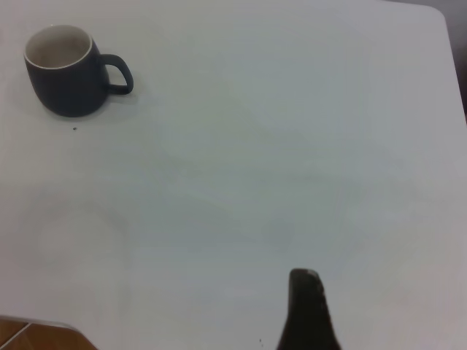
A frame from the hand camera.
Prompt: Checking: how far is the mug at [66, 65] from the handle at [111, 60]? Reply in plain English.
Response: I get 2.3 inches.

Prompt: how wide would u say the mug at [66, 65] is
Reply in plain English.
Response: 3.6 inches

